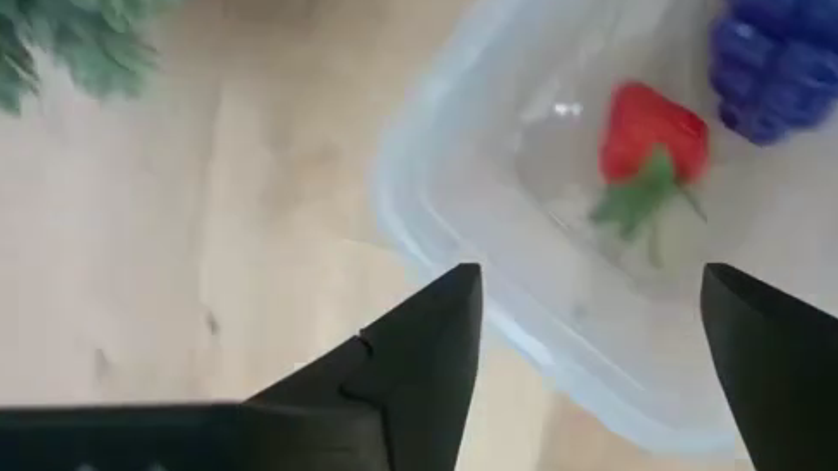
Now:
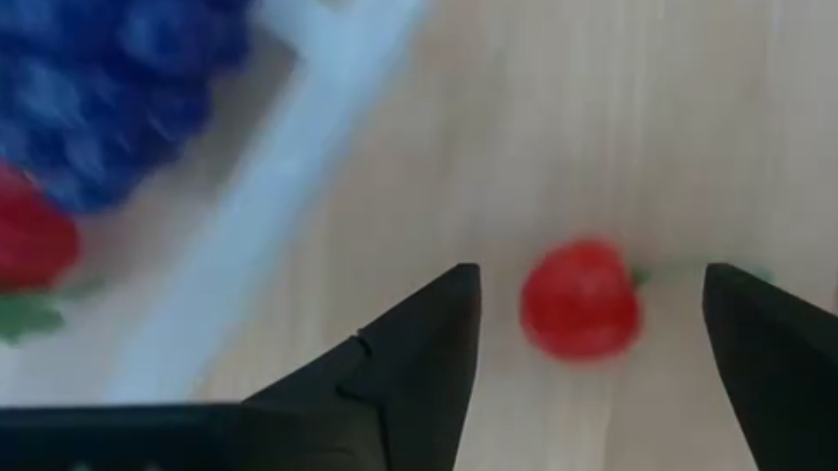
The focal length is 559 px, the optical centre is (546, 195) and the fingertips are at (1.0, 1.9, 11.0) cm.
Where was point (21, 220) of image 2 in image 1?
[683, 127]
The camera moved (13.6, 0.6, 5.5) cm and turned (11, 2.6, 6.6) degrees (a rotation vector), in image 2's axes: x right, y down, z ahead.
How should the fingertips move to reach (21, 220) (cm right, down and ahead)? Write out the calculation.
In image 1: (683, 127)
Lens distortion: small
Without the rotation = (683, 127) rotated by (-11, -2.6, -6.6) degrees = (653, 221)
Shift in x = 653 - 21 = 632 px
Pixels from centre = 653 - 546 = 107 px
Depth = (focal length × move right - pixels from centre × move ahead) / shift = (559 × 13.6 - 107 × 5.5) / 632 = (7602.4 - 588.5) / 632 = 7013.9 / 632 = 11.1 cm
Right of the camera ≈ -10.6 cm
Down from the camera ≈ 0.5 cm
From the fingertips = (right, down, depth) - fingertips = (-10.6, 0.5, 11.1) - (1.0, 1.9, 11.0) = (-11.6, -1.4, 0.1) cm
Would closing now pinch that exact spot? no
